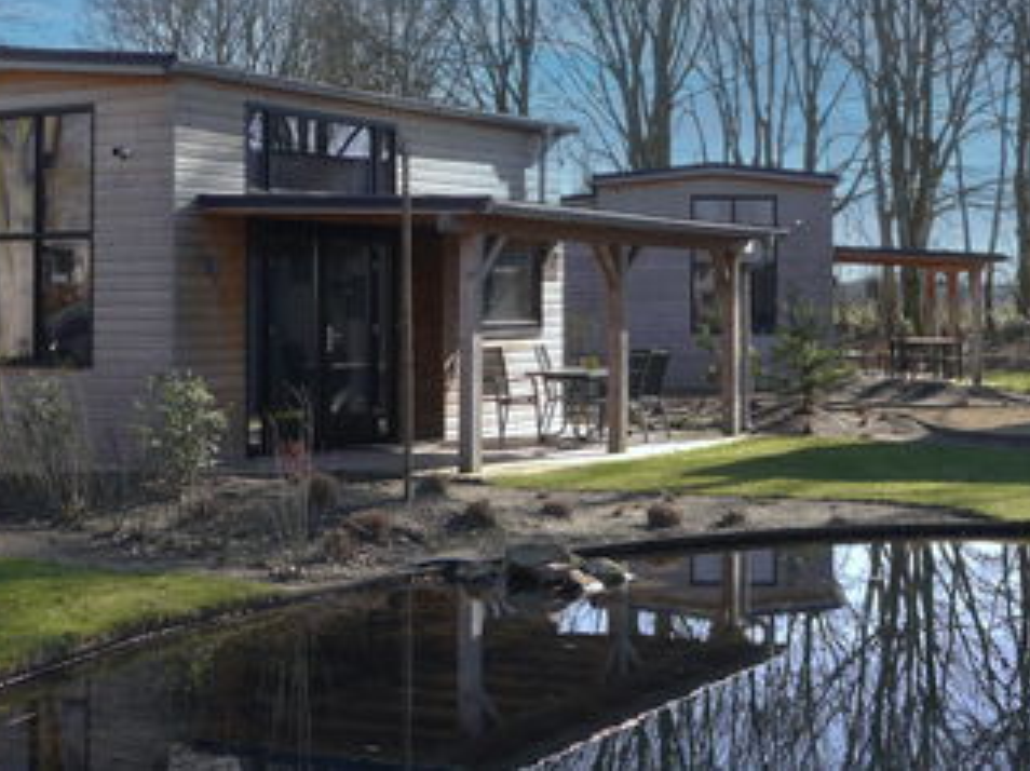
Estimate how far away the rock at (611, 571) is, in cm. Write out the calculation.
Endpoints: (580, 562), (631, 583)
True span ≈ 35.1 cm
Span in pixels = √((631 − 580)² + (583 − 562)²) = 55 px
Focal length ≈ 1610 px
Depth = focal length × true span ÷ span in pixels = 1610 × 35.1 ÷ 55 = 1027.5 cm
